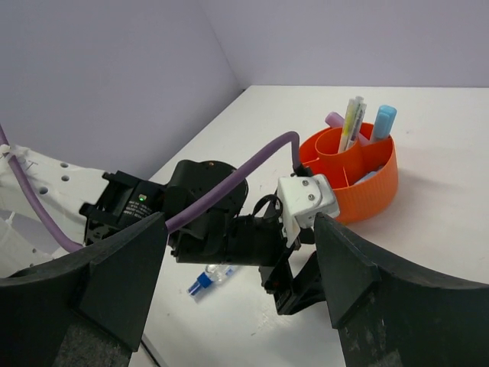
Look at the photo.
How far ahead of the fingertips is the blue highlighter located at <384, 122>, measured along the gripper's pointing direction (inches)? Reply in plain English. About 9 inches.
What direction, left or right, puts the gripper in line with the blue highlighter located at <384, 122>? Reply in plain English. My answer: right.
